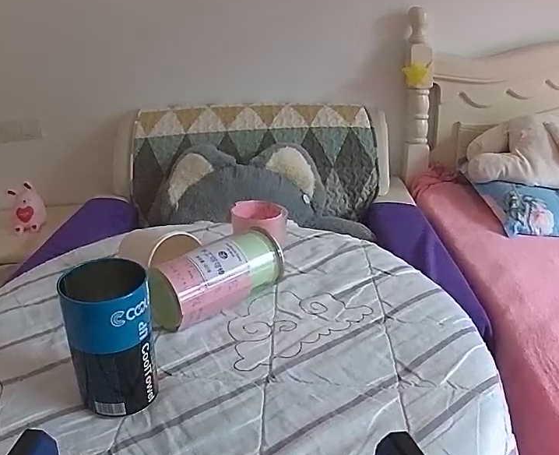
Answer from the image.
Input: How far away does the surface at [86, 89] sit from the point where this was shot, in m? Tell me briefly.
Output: It's about 1.422 m away.
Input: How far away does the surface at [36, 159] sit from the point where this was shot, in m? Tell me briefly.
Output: It's about 1.506 m away.
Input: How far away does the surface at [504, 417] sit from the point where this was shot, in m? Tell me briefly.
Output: It's about 0.358 m away.
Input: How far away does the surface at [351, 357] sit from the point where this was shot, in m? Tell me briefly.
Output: It's about 0.411 m away.
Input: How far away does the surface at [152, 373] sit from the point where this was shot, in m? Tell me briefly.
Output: It's about 0.347 m away.
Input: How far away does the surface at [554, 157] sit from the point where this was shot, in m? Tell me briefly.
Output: It's about 1.153 m away.
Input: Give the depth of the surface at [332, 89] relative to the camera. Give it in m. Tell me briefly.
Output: The depth is 1.409 m.
